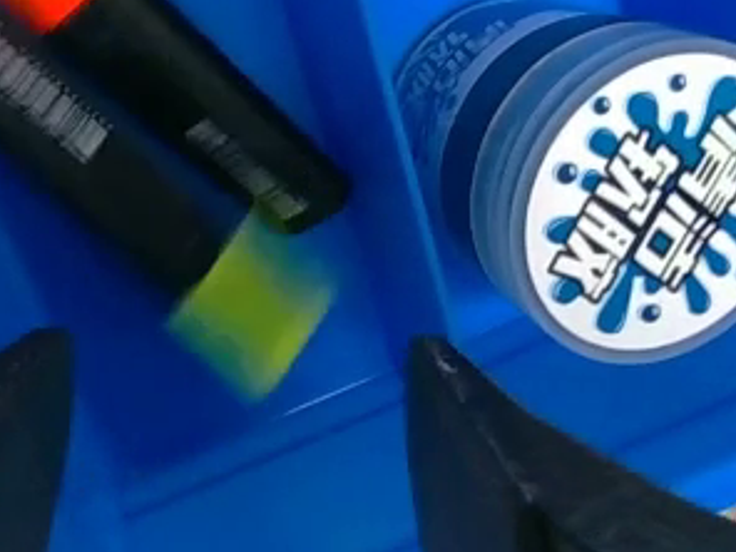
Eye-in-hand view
What's the as-the-crow-flies distance from the blue-and-white disc at pixel (662,197) to the yellow-ended marker at pixel (234,299)? I need it in cm. Answer in JSON.

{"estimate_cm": 8.9}

Does the blue-and-white disc at pixel (662,197) fall at a range of less than 30cm from the camera? Answer in JSON.

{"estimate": true}

depth of the yellow-ended marker at pixel (234,299)
I need it in cm. Answer in JSON.

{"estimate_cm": 21.2}

Looking at this photo, what's the depth of the orange-ended marker at pixel (90,11)? I need it in cm. Answer in JSON.

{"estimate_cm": 18.7}

What's the z-distance of the surface at (202,515) from the camera? I need it in cm. Answer in JSON.

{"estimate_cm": 23.3}

What's the distance to the surface at (133,192) from the camera position? I need it in cm. Answer in JSON.

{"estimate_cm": 19.9}

how much further is the surface at (123,476) than the surface at (732,436) from the cam
I need it in cm. Answer in JSON.

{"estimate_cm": 3.6}

